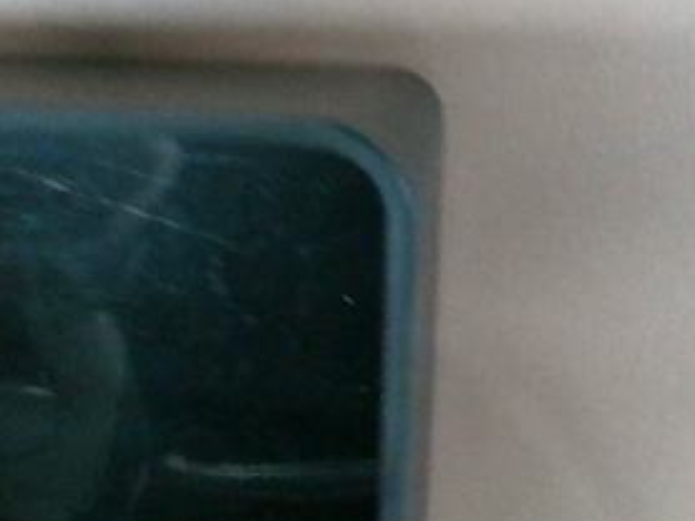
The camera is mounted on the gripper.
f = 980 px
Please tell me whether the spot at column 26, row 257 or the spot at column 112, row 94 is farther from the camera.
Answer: spot at column 26, row 257
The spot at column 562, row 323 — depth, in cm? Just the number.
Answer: 25.4
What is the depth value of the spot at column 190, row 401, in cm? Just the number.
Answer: 26.6
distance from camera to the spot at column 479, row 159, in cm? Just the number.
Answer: 24.4
